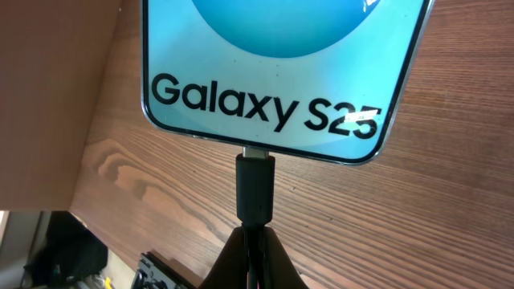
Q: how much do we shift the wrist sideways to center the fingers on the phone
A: right by 0.2 inches
